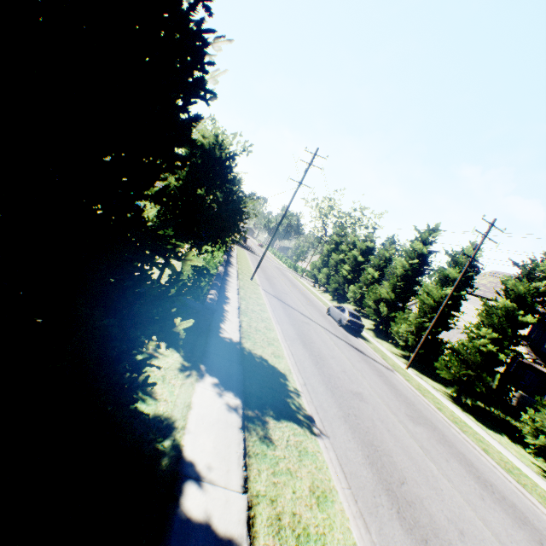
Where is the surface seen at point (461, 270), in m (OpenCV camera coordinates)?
(14.65, -0.23, 21.27)

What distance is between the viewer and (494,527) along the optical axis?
22.2 ft

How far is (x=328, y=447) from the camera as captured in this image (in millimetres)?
6586

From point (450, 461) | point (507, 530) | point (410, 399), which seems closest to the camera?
point (507, 530)

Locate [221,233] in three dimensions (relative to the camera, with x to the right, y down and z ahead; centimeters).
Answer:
(-174, -134, 920)

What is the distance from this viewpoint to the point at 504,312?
1650cm

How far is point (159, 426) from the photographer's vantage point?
4.76 meters

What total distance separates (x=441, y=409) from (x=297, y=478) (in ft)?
42.1

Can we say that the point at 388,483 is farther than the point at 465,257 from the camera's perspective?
No

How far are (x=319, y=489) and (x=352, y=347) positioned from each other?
1395 cm

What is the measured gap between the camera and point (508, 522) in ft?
23.9

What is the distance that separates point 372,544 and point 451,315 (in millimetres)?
21264

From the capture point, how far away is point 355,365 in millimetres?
14414

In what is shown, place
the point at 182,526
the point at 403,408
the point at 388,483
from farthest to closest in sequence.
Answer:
the point at 403,408
the point at 388,483
the point at 182,526

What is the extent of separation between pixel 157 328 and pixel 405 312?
939 inches

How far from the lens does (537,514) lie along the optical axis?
337 inches

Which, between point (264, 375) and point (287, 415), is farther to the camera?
point (264, 375)

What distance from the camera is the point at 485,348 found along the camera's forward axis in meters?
16.4

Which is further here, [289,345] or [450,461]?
[289,345]

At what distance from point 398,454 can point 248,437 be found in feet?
17.0

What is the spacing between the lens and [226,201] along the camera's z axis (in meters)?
9.76

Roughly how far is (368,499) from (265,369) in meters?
4.04

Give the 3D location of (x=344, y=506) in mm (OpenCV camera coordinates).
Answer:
(1288, 4220, 4938)
